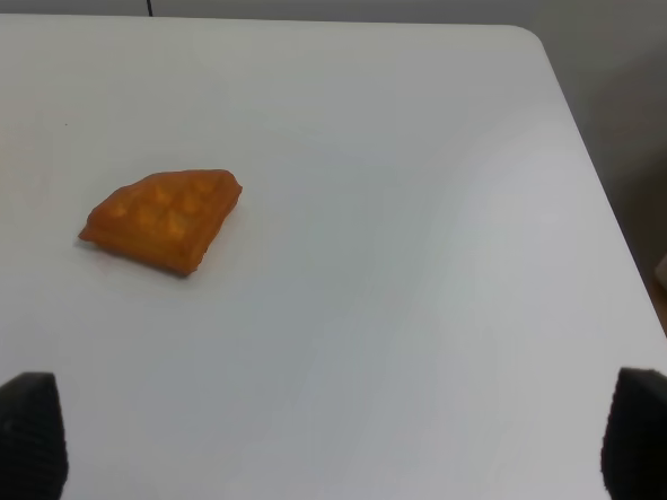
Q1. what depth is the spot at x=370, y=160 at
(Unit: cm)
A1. About 53.0 cm

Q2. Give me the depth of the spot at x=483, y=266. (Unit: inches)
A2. About 18.2 in

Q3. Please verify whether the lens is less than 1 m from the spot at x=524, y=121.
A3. Yep

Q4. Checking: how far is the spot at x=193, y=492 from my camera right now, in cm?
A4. About 35.8 cm

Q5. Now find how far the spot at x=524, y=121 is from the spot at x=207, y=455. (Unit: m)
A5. About 0.369 m

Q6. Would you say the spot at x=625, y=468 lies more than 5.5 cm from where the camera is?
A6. Yep

